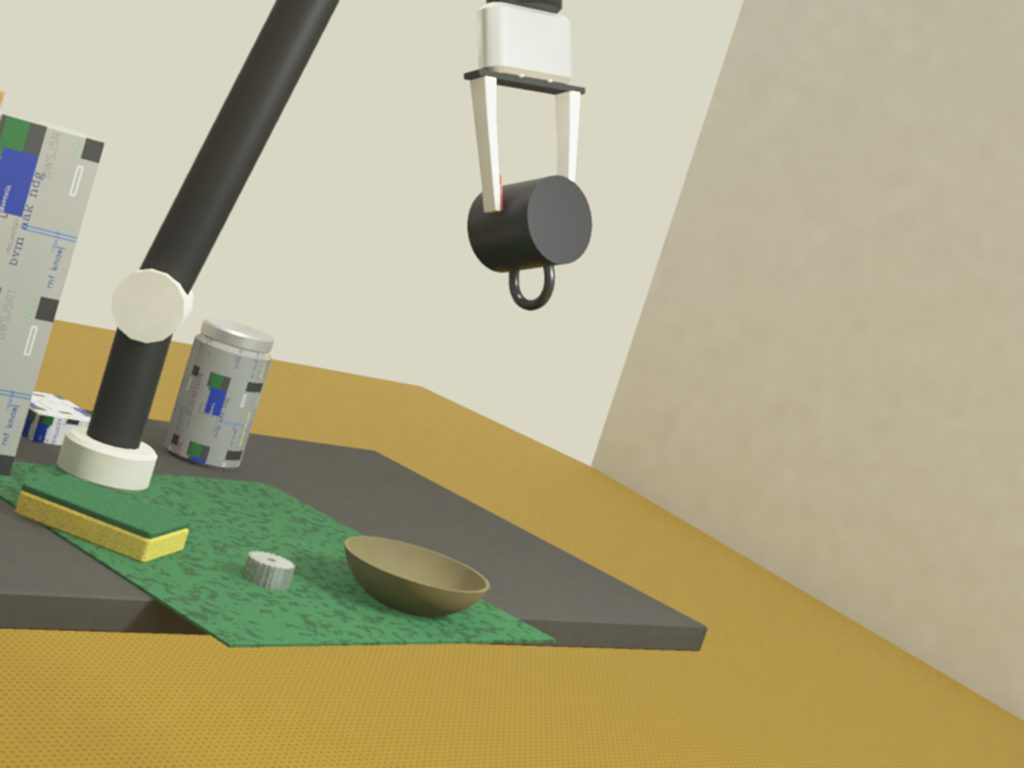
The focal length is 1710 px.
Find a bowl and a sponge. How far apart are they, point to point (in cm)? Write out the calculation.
Bowl: at (415, 569), depth ≈ 146.2 cm
Sponge: at (102, 517), depth ≈ 129.6 cm
Gap in the image plane ≈ 23.5 cm
Depth gap = 146.2 - 129.6 = 16.6 cm
Total distance = √(gap in the image plane² + depth gap²) = √(23.5² + 16.6²) = 28.8 cm
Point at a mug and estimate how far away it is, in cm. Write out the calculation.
Pixel: (531, 232)
Opposite edges: (489, 268), (581, 190)
Size in the image = √((581 - 489)² + (268 - 190)²) = 121 px
True size ≈ 10.6 cm
Depth = focal length × true size / size in the image = 1710 × 10.6 / 121 = 149.8 cm
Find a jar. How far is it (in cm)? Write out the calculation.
Pixel: (219, 395)
Opposite edges: (198, 465), (240, 324)
Size in the image = √((240 - 198)² + (465 - 324)²) = 147 px
True size ≈ 14.5 cm
Depth = focal length × true size / size in the image = 1710 × 14.5 / 147 = 168.7 cm
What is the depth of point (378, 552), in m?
1.45
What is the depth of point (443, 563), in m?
1.46
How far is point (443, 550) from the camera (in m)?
1.66
